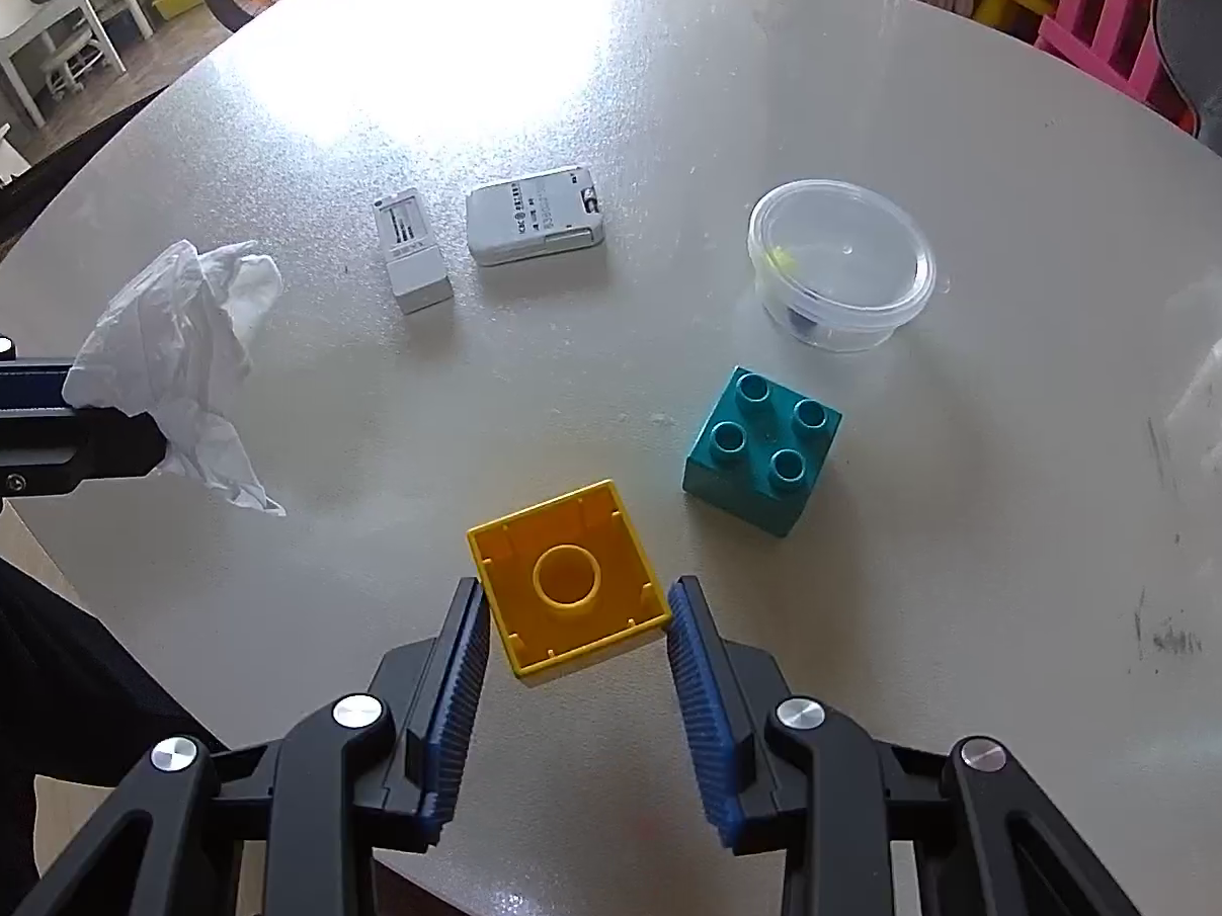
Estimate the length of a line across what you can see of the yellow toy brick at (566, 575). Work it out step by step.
Real size ~ 3.2 cm
Edges: (540, 504), (598, 660)
Size in pixels = sqrt((598 - 540)**2 + (660 - 504)**2) = 166 px
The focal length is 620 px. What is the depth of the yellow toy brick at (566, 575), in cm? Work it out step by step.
Depth = focal length * real size / size in pixels = 620 * 3.2 / 166 = 12.0 cm
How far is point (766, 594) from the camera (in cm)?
15.0
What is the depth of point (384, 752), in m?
0.074
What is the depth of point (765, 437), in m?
0.148
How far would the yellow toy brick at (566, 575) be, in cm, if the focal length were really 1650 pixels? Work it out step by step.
Depth = focal length * real size / size in pixels = 1650 * 3.2 / 166 = 31.8 cm
